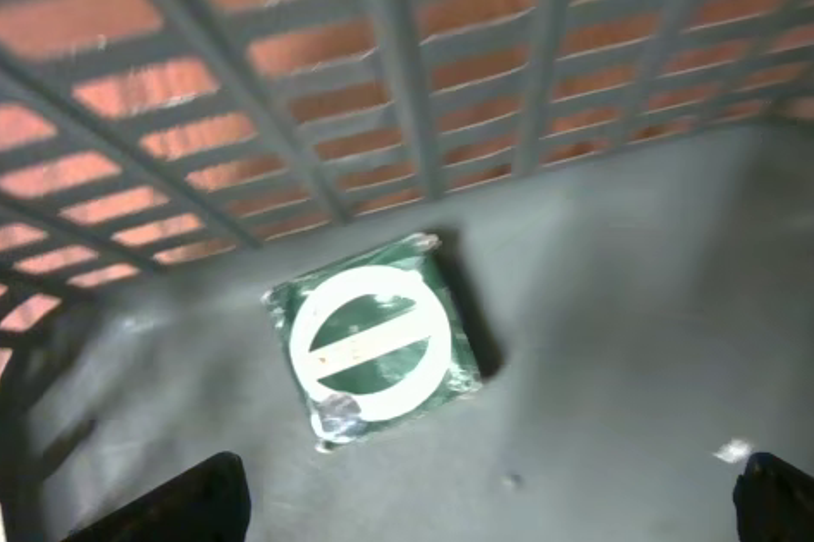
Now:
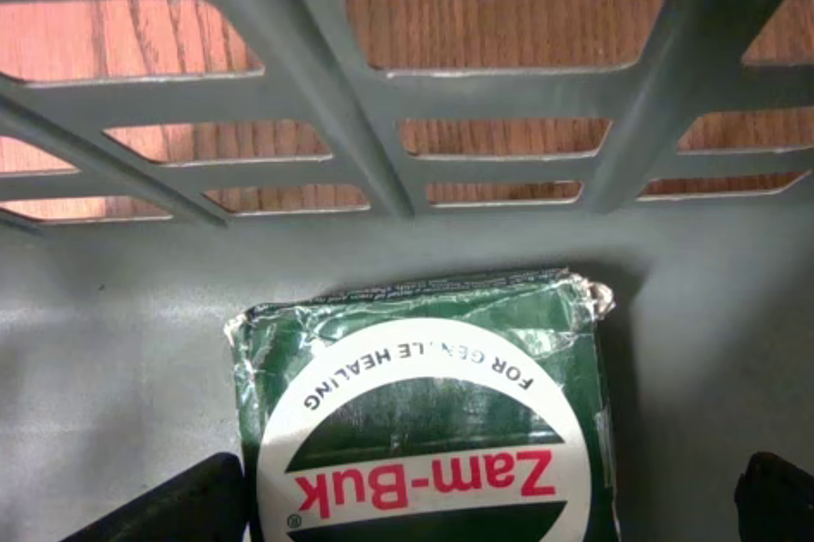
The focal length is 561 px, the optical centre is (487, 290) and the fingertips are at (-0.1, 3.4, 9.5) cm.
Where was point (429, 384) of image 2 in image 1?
[363, 298]
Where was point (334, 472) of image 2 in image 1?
[330, 348]
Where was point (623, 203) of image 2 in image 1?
[442, 195]
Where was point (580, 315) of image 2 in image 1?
[422, 248]
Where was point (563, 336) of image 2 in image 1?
[416, 259]
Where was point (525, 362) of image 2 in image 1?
[403, 274]
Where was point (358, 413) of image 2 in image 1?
[334, 319]
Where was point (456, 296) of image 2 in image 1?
[366, 255]
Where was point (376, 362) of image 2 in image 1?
[336, 293]
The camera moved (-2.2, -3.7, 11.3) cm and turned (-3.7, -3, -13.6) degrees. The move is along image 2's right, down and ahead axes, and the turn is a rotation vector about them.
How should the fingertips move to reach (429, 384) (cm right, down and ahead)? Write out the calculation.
Match in image 1: (363, 298)
Lens distortion: small
Without the rotation = (363, 298) rotated by (3.7, 3, 13.6) degrees = (399, 236)
Disparity in y = 236 − 384 = -148 px
Pixels from centre = 236 − 290 = -54 px
Depth = (focal length × move down − pixels from centre × move ahead) ÷ disparity = (561 × (-3.7) − (-54) × 11.3) ÷ (-148) = (-2075.7 − (-610.2)) ÷ (-148) = -1465.5 ÷ (-148) = 9.9 cm
Right of the camera = (x − centre x) × depth ÷ focal length = (429 − 487) × 9.9 ÷ 561 = -1.0 cm
Down from the camera = (y − centre y) × depth ÷ focal length = (384 − 290) × 9.9 ÷ 561 = 1.7 cm
Offset = (right, down, depth) − fingertips = (-1.0, 1.7, 9.9) − (-0.1, 3.4, 9.5) = (-0.9, -1.7, 0.4) cm
If I closed now, would that point be between the fingertips? maybe
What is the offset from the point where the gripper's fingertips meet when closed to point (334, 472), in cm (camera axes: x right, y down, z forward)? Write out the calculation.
Match in image 1: (330, 348)
Lens distortion: small
Without the rotation = (330, 348) rotated by (3.7, 3, 13.6) degrees = (357, 277)
Disparity in y = 277 − 472 = -195 px
Pixels from centre = 277 − 290 = -13 px
Depth = (focal length × move down − pixels from centre × move ahead) ÷ disparity = (561 × (-3.7) − (-13) × 11.3) ÷ (-195) = (-2075.7 − (-146.9)) ÷ (-195) = -1928.8 ÷ (-195) = 9.9 cm
Right of the camera = (x − centre x) × depth ÷ focal length = (334 − 487) × 9.9 ÷ 561 = -2.7 cm
Down from the camera = (y − centre y) × depth ÷ focal length = (472 − 290) × 9.9 ÷ 561 = 3.2 cm
Offset = (right, down, depth) − fingertips = (-2.7, 3.2, 9.9) − (-0.1, 3.4, 9.5) = (-2.6, -0.2, 0.4) cm
If I closed now, would that point be between the fingertips? maybe
